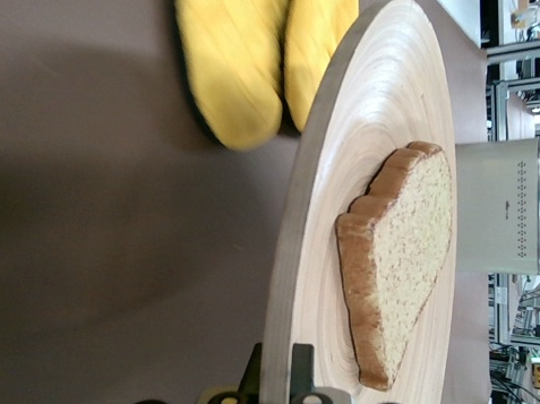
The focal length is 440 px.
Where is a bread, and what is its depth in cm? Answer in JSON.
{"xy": [394, 232], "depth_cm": 23.0}
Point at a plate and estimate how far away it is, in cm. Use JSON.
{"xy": [382, 100], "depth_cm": 22.6}
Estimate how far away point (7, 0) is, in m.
0.18
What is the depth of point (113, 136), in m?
0.23
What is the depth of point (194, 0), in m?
0.26
